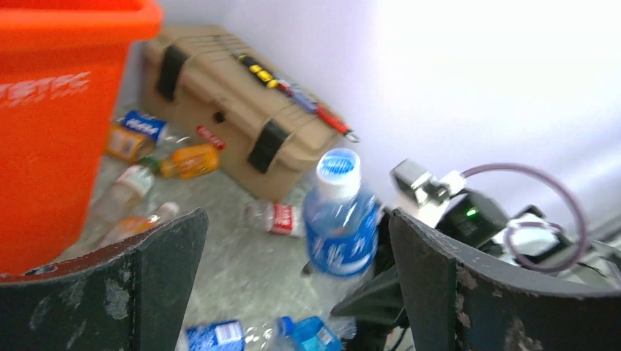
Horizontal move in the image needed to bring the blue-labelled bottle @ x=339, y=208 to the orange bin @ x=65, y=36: left.
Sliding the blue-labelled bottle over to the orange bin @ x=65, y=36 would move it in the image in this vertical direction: up.
